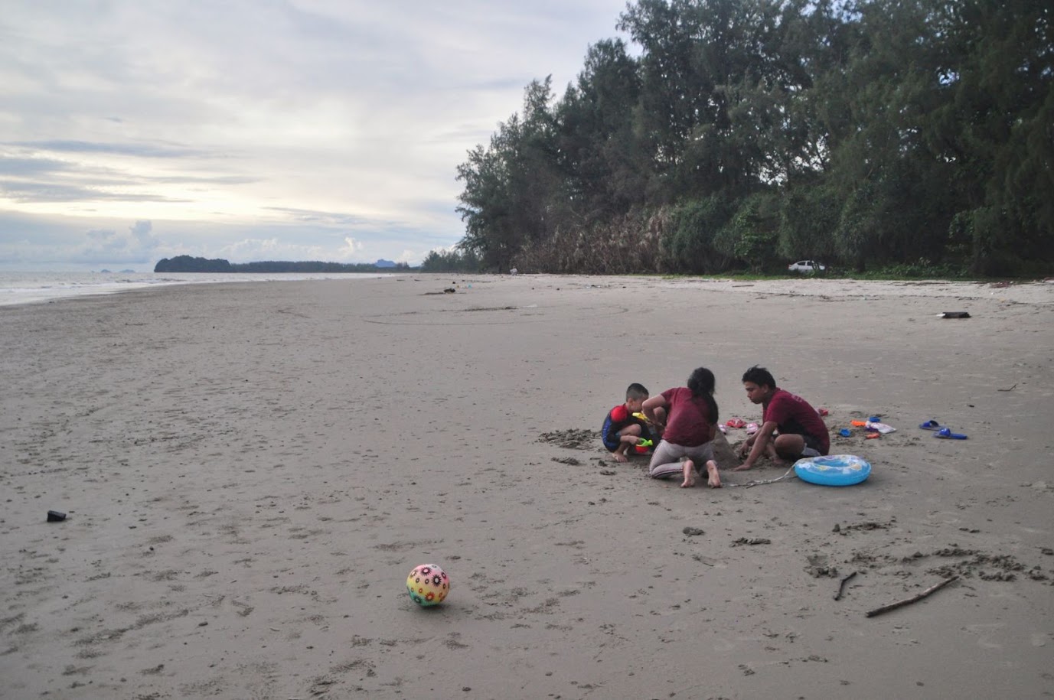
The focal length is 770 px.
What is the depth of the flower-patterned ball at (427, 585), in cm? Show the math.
Edge pixels: (405, 586), (450, 586)
Actual size ~ 20.7 cm
Size in pixels = 450 - 405 = 45 px
Depth = focal length * actual size / size in pixels = 770 * 20.7 / 45 = 354.2 cm
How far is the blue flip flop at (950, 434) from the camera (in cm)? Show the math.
Edge pixels: (935, 434), (967, 436)
Actual size ~ 26.4 cm
Size in pixels = sqrt((967 - 935)**2 + (436 - 434)**2) = 32 px
Depth = focal length * actual size / size in pixels = 770 * 26.4 / 32 = 635.2 cm
